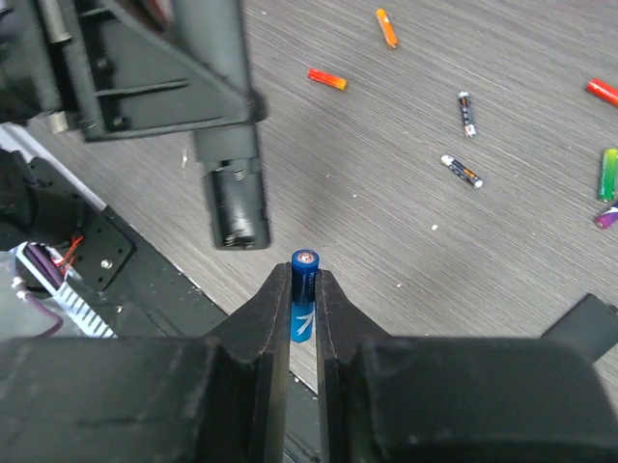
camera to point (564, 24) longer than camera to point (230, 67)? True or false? true
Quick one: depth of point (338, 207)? 37.1 centimeters
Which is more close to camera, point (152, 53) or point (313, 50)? point (152, 53)
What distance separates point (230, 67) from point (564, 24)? 32.4 centimeters
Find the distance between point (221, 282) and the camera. 39.3 centimeters
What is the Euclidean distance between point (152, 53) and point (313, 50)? 24.5 centimeters
